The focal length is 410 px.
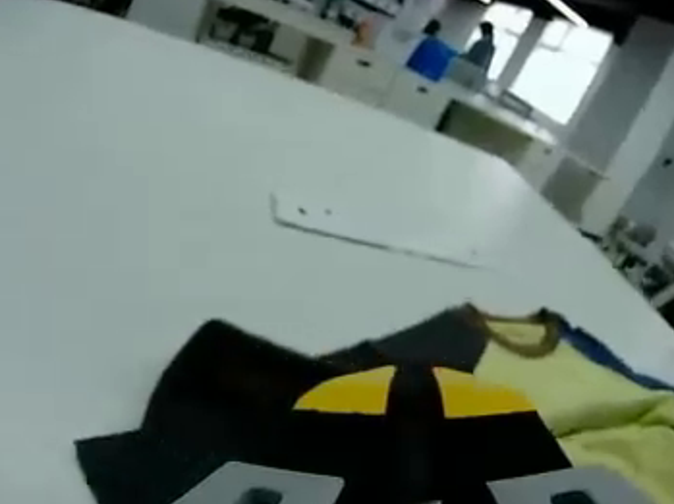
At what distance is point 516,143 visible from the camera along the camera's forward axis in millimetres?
2787

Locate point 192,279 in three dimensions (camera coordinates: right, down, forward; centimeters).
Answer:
(-10.7, 2.2, 28.8)

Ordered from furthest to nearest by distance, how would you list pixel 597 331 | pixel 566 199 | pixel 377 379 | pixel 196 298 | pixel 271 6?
pixel 566 199
pixel 271 6
pixel 597 331
pixel 196 298
pixel 377 379

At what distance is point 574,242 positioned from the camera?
2.466 feet

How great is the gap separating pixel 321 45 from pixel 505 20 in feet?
14.625

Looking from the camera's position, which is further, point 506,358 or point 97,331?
point 506,358

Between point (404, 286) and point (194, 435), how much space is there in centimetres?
25.7

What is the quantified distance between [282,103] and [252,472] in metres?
0.689

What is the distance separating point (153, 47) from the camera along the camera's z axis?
2.156ft

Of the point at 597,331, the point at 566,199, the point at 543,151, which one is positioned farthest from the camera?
the point at 566,199

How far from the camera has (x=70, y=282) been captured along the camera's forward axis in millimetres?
231

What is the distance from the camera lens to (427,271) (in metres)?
0.433

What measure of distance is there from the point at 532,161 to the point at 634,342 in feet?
8.660

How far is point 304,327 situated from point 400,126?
72.3cm

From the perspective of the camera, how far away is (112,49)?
0.567 m

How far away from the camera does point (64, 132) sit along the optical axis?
34.6 cm

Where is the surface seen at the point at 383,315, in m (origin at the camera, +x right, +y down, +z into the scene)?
(0.038, 0.054, 0.344)

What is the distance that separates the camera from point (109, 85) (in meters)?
0.465

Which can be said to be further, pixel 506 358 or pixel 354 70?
pixel 354 70

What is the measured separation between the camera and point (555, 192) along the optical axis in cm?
375.1

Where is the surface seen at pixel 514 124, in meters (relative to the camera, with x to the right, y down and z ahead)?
(1.277, -0.917, 2.674)

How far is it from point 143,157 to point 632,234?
11.707 feet
